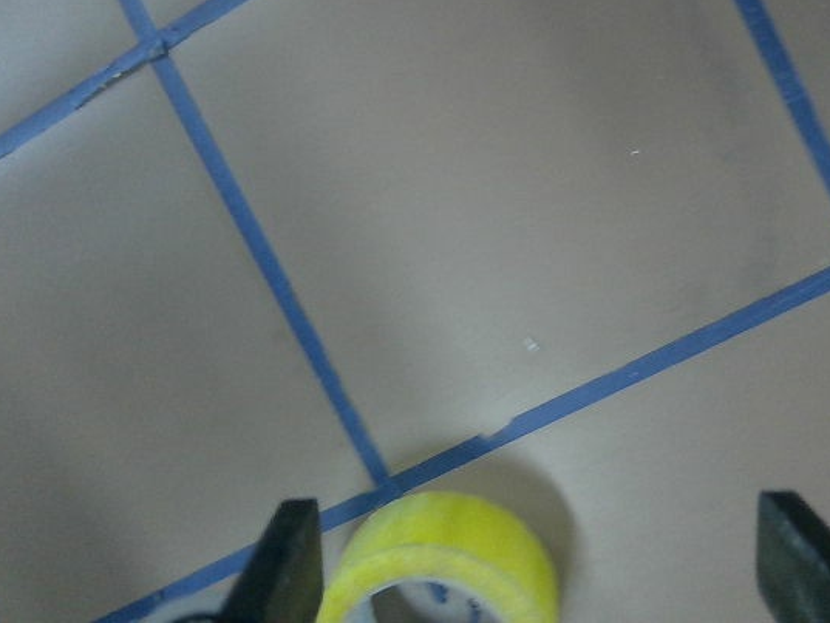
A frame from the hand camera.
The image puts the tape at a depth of 295 millimetres.
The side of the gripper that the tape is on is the left.
